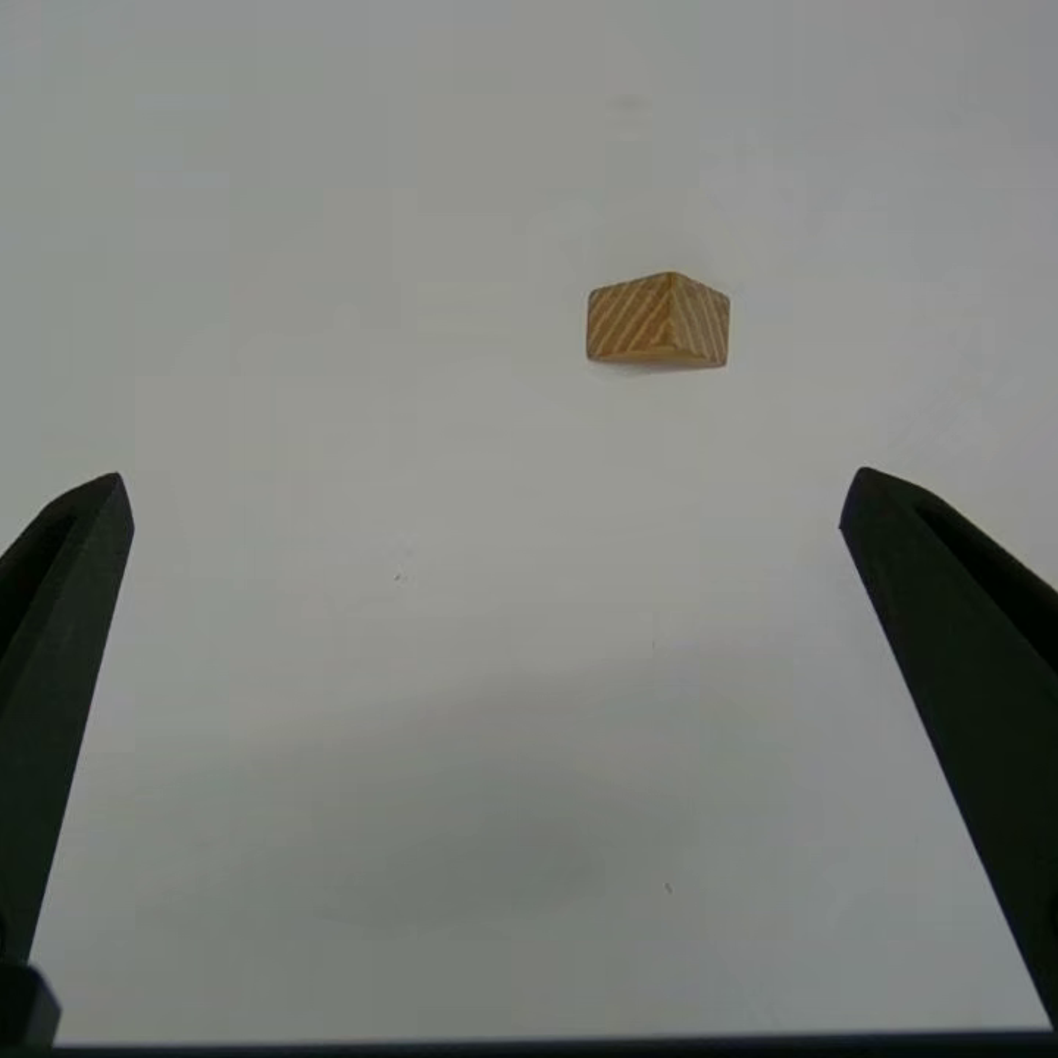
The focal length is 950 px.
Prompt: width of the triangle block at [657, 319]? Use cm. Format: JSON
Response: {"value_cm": 3.1}

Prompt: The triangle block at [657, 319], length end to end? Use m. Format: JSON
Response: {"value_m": 0.050}

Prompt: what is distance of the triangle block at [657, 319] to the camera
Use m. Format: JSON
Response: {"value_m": 0.313}

